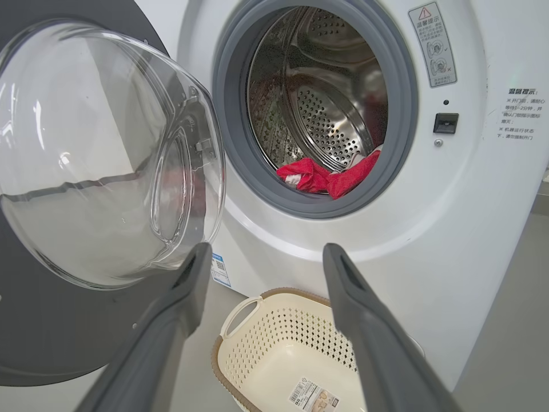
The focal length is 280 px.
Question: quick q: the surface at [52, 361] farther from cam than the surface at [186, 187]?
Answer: no

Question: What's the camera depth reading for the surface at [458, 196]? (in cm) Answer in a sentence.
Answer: It's roughly 33.9 cm from the lens.

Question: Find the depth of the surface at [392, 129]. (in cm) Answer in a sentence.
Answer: That's 36.5 cm.

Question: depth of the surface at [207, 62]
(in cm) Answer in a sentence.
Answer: The surface at [207, 62] sits about 49.0 cm away.

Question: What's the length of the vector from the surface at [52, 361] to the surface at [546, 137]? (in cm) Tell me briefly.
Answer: Estimated: 51.0 cm.

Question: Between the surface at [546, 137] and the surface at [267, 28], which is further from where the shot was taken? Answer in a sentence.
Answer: My answer is the surface at [267, 28].

